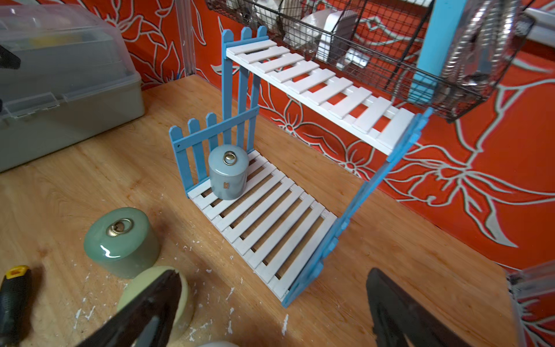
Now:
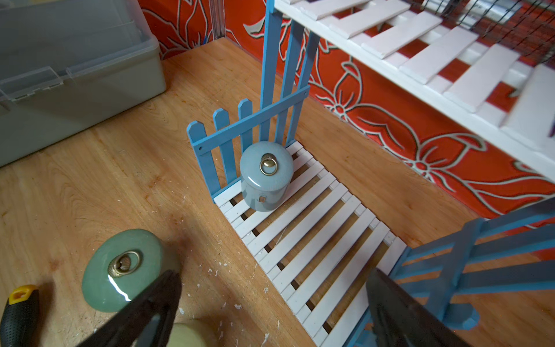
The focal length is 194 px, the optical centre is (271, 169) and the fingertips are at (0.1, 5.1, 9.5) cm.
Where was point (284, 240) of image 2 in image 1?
[245, 219]
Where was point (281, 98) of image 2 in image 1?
[238, 114]
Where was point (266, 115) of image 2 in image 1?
[227, 125]
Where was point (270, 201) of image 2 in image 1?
[233, 190]
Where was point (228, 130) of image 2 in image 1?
[199, 134]
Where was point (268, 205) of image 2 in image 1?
[232, 195]
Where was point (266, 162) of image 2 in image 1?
[228, 156]
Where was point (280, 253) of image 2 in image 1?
[242, 229]
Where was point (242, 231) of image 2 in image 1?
[211, 215]
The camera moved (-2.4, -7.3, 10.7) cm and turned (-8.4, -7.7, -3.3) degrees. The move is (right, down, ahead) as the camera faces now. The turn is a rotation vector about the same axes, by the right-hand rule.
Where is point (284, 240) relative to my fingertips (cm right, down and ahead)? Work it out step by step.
Match in image 1: (245, 219)
Lens distortion: small
With the camera's turn undone = (245, 219) rotated by (8.4, 7.7, 3.3) degrees = (270, 188)
Disparity in y = 188 - 240 = -52 px
Pixels from centre = 188 - 169 = 19 px
Depth = (focal length * move down - pixels from centre * move ahead) / disparity = (194 * (-7.3) - 19 * 10.7) / (-52) = (-1416.2 - 203.3) / (-52) = -1619.5 / (-52) = 31.1 cm
Right of the camera ≈ 2.1 cm
Down from the camera ≈ 10.6 cm
Offset = (right, down, depth) - fingertips = (2.1, 10.6, 31.1) - (0.1, 5.1, 9.5) = (2.0, 5.5, 21.6) cm
Between the fingers? no
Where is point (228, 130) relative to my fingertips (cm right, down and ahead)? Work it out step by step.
Match in image 1: (199, 134)
Lens distortion: small
With the camera's turn undone = (199, 134) rotated by (8.4, 7.7, 3.3) degrees = (228, 102)
Disparity in y = 102 - 130 = -28 px
Pixels from centre = 102 - 169 = -67 px
Depth = (focal length * move down - pixels from centre * move ahead) / disparity = (194 * (-7.3) - (-67) * 10.7) / (-28) = (-1416.2 - (-716.9)) / (-28) = -699.3 / (-28) = 25.0 cm
Right of the camera ≈ -5.6 cm
Down from the camera ≈ -4.6 cm
Offset = (right, down, depth) - fingertips = (-5.6, -4.6, 25.0) - (0.1, 5.1, 9.5) = (-5.7, -9.7, 15.5) cm
Between the fingers? no
